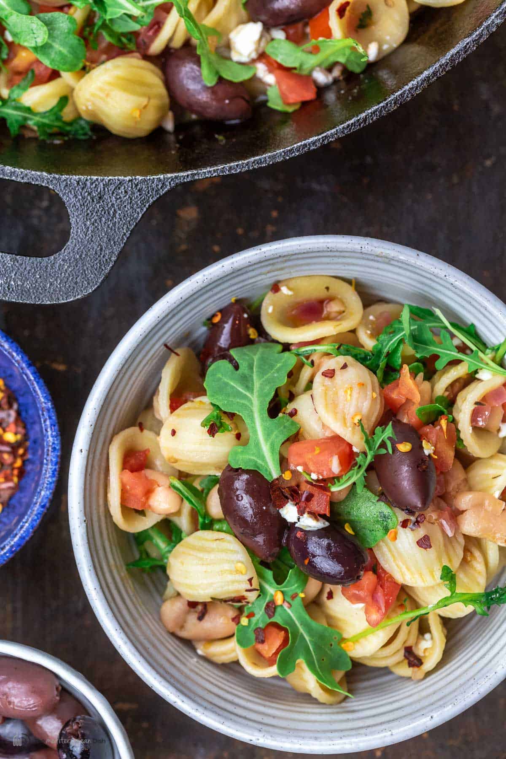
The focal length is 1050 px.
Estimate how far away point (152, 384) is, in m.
0.286
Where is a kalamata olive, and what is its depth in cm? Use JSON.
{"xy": [251, 511], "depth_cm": 25.7}
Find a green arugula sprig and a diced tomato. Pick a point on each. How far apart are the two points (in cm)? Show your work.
Green arugula sprig: at (254, 403), depth: about 26.3 cm
Diced tomato: at (322, 456), depth: about 25.9 cm
Difference in the image plane: about 2.1 cm
Depth difference = 26.3 - 25.9 = 0.4 cm
Distance = sqrt(difference in the image plane^2 + depth difference^2) = sqrt(2.1^2 + 0.4^2) = 2.1 cm
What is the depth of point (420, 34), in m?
0.281
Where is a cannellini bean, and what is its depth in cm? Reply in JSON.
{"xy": [196, 625], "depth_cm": 27.9}
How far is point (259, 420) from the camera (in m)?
0.263
